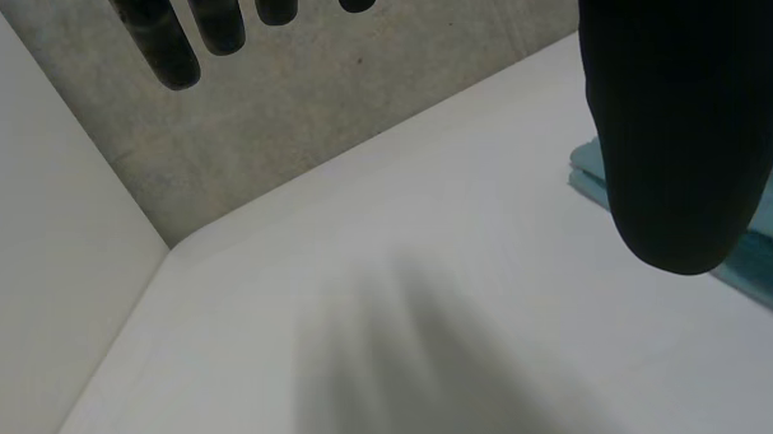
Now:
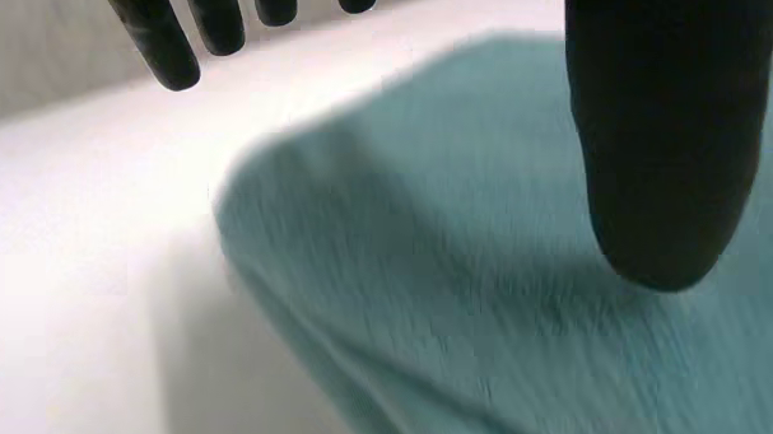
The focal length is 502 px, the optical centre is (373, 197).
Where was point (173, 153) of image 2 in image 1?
[499, 147]
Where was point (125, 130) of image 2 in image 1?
[439, 143]
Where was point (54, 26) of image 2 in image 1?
[358, 77]
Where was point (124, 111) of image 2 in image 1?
[427, 132]
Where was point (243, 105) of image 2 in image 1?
[542, 102]
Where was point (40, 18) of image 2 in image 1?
[349, 73]
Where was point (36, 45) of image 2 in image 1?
[347, 95]
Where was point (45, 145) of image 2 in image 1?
[375, 167]
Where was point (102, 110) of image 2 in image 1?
[406, 136]
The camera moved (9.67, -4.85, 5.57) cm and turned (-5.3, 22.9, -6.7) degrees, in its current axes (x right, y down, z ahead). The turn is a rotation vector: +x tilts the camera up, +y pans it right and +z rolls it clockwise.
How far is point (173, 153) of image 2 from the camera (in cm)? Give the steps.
Same point in image 1: (499, 147)
Lens distortion: small
With the camera's turn undone = (499, 147) rotated by (5.3, -22.9, 6.7) degrees = (304, 104)
Shift in x = 304 - 173 = 131 px
Pixels from centre = 304 - 373 = -69 px
Depth = (focal length × move right - pixels from centre × move ahead) / shift = (502 × 9.67 - (-69) × 5.57) / 131 = (4854.34 - (-384.33)) / 131 = 5238.67 / 131 = 40.0 cm
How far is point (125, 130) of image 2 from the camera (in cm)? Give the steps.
Same point in image 1: (439, 143)
Lens distortion: small
With the camera's turn undone = (439, 143) rotated by (5.3, -22.9, 6.7) degrees = (244, 89)
Shift in x = 244 - 125 = 119 px
Pixels from centre = 244 - 373 = -129 px
Depth = (focal length × move right - pixels from centre × move ahead) / shift = (502 × 9.67 - (-129) × 5.57) / 119 = (4854.34 - (-718.53)) / 119 = 5572.87 / 119 = 46.8 cm
